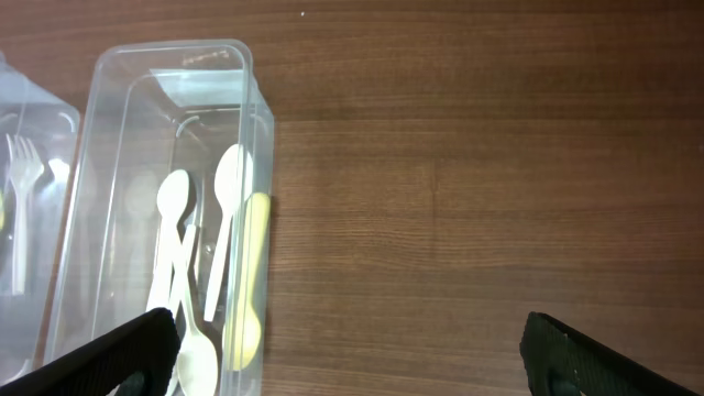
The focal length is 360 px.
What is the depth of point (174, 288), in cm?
33.8
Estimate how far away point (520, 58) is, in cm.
36.5
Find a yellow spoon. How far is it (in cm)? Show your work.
Pixel: (240, 348)
Endpoints: (236, 370), (267, 196)
Size in pixels = √((267 - 236)² + (370 - 196)²) = 177 px
Physical size ≈ 15.5 cm
Distance from the camera = focal length × physical size / size in pixels = 360 × 15.5 / 177 = 31.5 cm
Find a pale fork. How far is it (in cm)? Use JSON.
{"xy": [25, 161], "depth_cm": 38.8}
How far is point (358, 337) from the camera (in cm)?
32.0
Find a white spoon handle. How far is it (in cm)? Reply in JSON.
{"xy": [216, 264], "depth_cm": 34.2}
